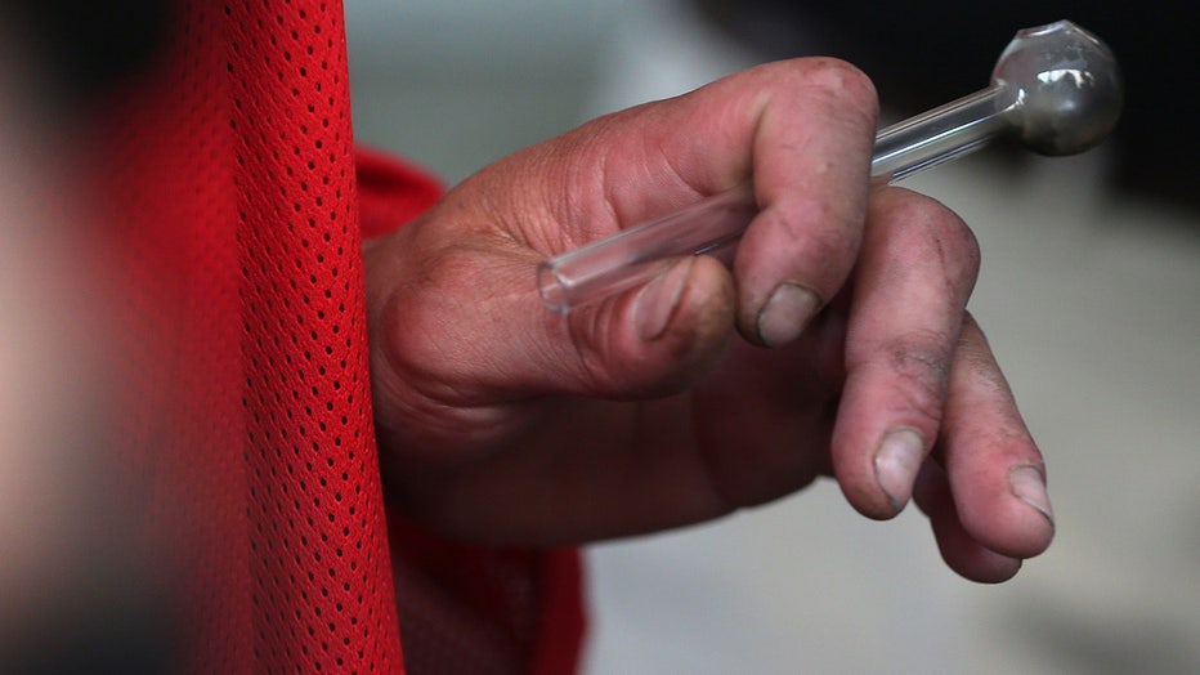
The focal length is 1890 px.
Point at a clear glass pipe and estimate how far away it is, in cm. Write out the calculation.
Position in the image: (1016, 98)
Edges: (542, 294), (1114, 67)
Size in pixels = sqrt((1114 - 542)^2 + (294 - 67)^2) = 615 px
Physical size: about 11.2 cm
Depth = focal length * physical size / size in pixels = 1890 * 11.2 / 615 = 34.4 cm
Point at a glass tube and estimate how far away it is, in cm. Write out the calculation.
Position in the image: (742, 208)
Edges: (541, 293), (1012, 103)
Size in pixels = sqrt((1012 - 541)^2 + (293 - 103)^2) = 508 px
Physical size: about 8.8 cm
Depth = focal length * physical size / size in pixels = 1890 * 8.8 / 508 = 32.7 cm
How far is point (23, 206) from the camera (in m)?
0.315
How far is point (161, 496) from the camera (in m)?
0.346
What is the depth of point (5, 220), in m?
0.312
